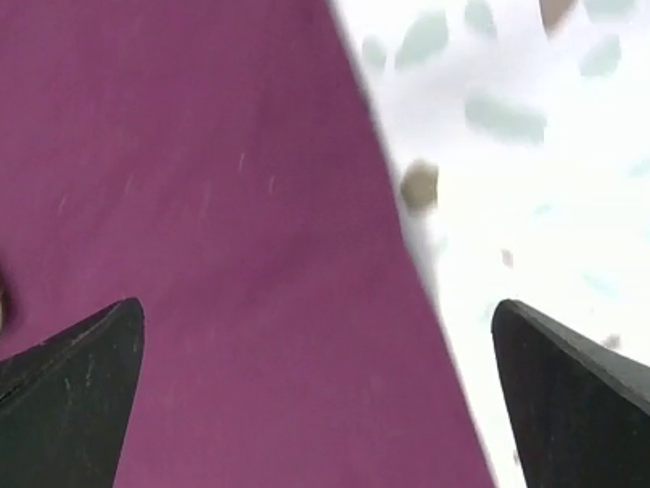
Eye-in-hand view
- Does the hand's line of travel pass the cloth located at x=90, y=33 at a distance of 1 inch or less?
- No.
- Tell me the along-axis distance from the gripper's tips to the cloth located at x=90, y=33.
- 11.9 centimetres ahead.
